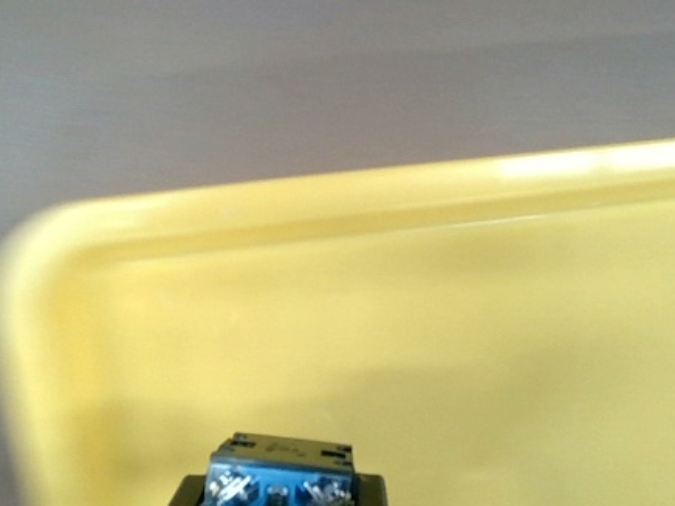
### How far back from the lens is the spot at (22, 415)? Answer in mm. Answer in a sentence.
I'd estimate 194mm.

### Out of the spot at (6, 300) and the spot at (641, 82), which is closer in? Answer in a sentence.
The spot at (6, 300) is the nearer one.

### How far into the scene is the spot at (225, 75), counting from the camera? Answer in mm. Tell me briefly.
Roughly 220mm from the viewpoint.

### please estimate depth for the spot at (188, 429)
Answer in mm. Tell me briefly.
About 231mm from the camera.

### distance camera the spot at (163, 237)
Answer in mm. Tell me briefly.
Depth: 202mm.

